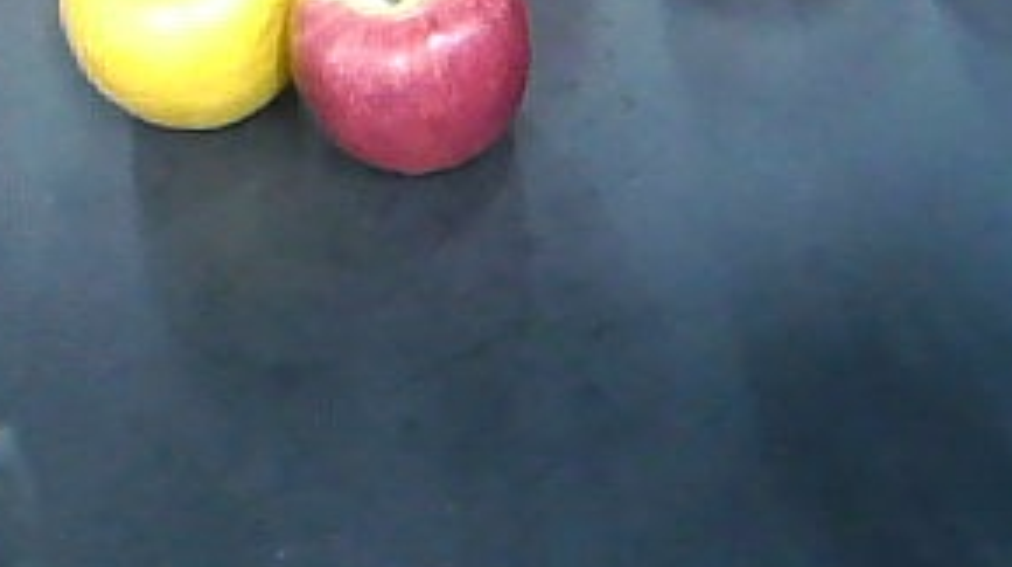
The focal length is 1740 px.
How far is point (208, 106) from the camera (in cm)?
56.7
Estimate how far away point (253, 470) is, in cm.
50.7
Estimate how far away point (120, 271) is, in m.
0.557
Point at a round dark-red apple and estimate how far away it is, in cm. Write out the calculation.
Location: (414, 50)
Edge pixels: (292, 47), (530, 47)
Apparent span = 530 - 292 = 238 px
Actual span ≈ 7.4 cm
Distance from the camera = focal length × actual span / apparent span = 1740 × 7.4 / 238 = 54.1 cm
